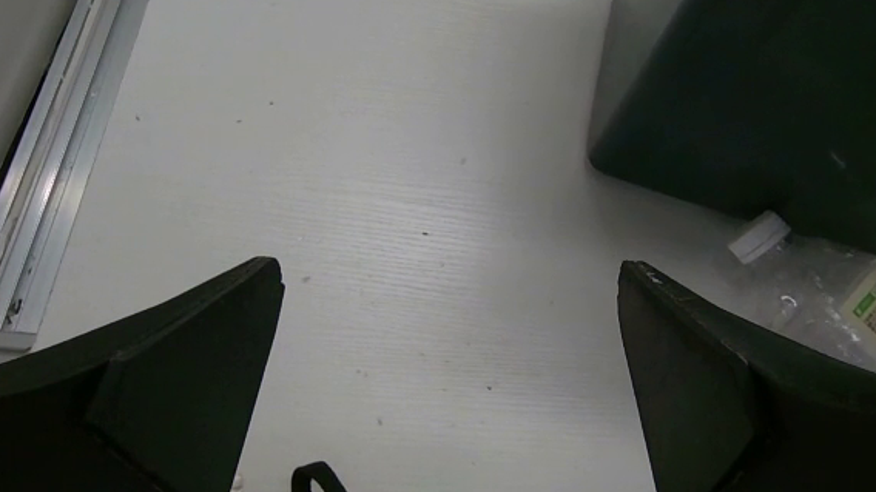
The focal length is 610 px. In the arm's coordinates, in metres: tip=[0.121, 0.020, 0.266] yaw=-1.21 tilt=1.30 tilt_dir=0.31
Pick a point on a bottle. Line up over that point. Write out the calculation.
Bottle: at (850, 307)
Going straight down, the gripper lands at: (385, 391)
Gap right in the picture ≈ 0.287 m
Gap up in the picture ≈ 0.050 m
Picture right, in the arm's axes = (cos(yaw), sin(yaw)) = (cos(-1.21), sin(-1.21)) = (0.353, -0.936)
Picture up, in the arm's axes = (-sin(yaw), cos(yaw)) = (0.936, 0.353)
Move = gap right · picture right + gap up · picture up = 0.287 · (0.353, -0.936) + 0.050 · (0.936, 0.353) = (0.148, -0.251) m
Goal = tip + move = (0.121, 0.020) + (0.148, -0.251) = (0.269, -0.231) m
Length of the move = √(0.148² + (-0.251)²) = 0.291 m
Already lined up (within 0.02 m)? 0.291 ≥ 0.02, so no
